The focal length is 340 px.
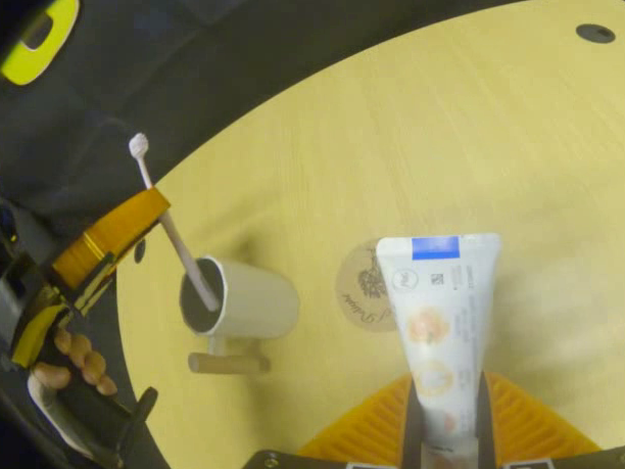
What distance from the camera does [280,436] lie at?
0.311 meters

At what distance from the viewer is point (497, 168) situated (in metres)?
0.269

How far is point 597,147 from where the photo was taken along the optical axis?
8.49 inches

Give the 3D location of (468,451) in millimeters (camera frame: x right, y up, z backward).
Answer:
(57, -105, -103)

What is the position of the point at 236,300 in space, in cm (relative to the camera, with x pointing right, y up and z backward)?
(-6.6, -5.9, -27.3)

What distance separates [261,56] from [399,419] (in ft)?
1.777

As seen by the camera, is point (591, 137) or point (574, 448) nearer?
point (574, 448)

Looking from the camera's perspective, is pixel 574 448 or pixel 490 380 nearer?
pixel 574 448

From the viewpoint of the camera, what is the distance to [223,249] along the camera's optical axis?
449 mm

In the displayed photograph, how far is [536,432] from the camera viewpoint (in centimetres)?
6.8

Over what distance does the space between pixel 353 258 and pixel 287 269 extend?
8.4 cm

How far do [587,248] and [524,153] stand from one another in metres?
0.118

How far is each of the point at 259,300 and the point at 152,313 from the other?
0.348m

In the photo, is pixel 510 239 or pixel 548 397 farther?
pixel 510 239

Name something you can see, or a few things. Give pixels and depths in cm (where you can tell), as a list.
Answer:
- toothbrush [171,228]
- white toothpaste tube [439,315]: 9.7 cm
- white cup [250,299]: 28.8 cm
- light wooden tabletop [608,223]: 19.5 cm
- round coaster [357,289]: 31.1 cm

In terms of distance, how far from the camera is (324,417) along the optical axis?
0.288m

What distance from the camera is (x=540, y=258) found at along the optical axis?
0.222 meters

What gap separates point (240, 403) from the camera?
356 mm
